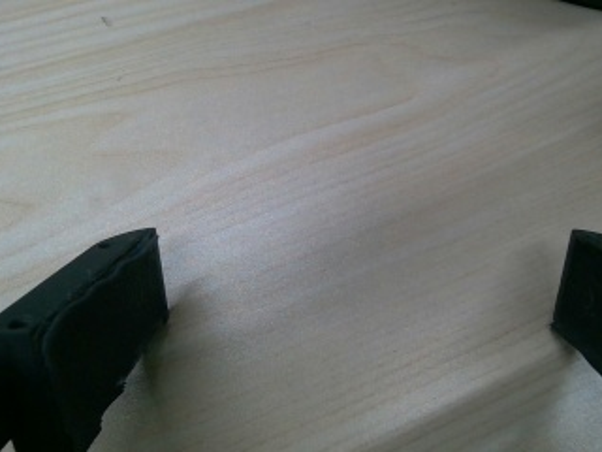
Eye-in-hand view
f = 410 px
So how much further back is pixel (427, 166) than pixel (175, 366), then? -> 2.2 centimetres
Relative to the camera, is pixel (443, 417) nearer than pixel (339, 217)? -> Yes
Estimate depth: pixel (324, 185). -> 12.3 centimetres
Compute the depth of pixel (100, 268) in camera coordinates. -> 7.3 centimetres
What depth would a depth sensor at the camera report for pixel (476, 80)? -> 13.8 centimetres
How distant is pixel (324, 185) from pixel (100, 268)? -> 6.8 centimetres
I need the actual distance from pixel (427, 166) to pixel (476, 80), not the on-screen one. -> 4.2 centimetres
How far off is pixel (175, 366) from pixel (443, 417)? -> 6.5 centimetres
